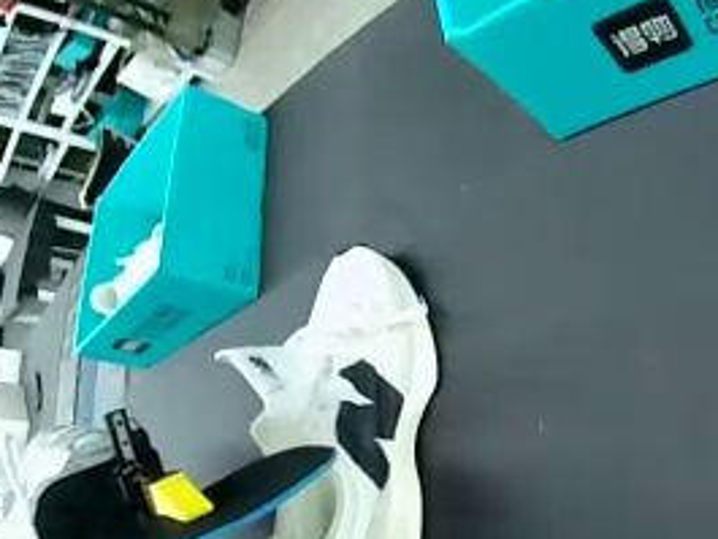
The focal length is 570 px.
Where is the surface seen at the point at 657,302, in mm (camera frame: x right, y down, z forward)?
(193, 13, 336)

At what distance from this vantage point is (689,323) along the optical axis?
31.5 centimetres

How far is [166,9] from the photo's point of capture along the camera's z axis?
123.51 inches

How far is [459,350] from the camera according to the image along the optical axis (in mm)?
447

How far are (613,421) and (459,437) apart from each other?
129 millimetres

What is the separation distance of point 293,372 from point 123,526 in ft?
0.566

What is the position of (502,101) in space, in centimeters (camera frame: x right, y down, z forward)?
(12.7, -15.8, 49.3)

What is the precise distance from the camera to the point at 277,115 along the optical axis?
818mm

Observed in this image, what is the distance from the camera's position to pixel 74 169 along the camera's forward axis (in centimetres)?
470.4

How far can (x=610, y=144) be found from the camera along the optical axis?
0.397m

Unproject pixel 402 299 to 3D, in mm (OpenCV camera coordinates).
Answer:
(36, 25, 473)

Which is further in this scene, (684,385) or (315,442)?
(315,442)

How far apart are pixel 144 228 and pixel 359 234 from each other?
0.594 meters

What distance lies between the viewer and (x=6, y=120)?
11.694ft

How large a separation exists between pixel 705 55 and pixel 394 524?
0.420 metres

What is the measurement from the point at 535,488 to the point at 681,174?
0.245 meters

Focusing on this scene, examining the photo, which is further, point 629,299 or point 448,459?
point 448,459

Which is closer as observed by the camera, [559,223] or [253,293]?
[559,223]

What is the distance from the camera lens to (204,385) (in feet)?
2.488

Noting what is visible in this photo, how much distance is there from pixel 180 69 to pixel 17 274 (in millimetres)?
1668

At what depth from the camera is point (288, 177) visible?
734 millimetres

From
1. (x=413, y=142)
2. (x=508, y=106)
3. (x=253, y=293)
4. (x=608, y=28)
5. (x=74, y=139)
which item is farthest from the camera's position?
(x=74, y=139)

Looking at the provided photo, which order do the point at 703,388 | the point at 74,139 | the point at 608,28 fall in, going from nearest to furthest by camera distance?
the point at 703,388, the point at 608,28, the point at 74,139
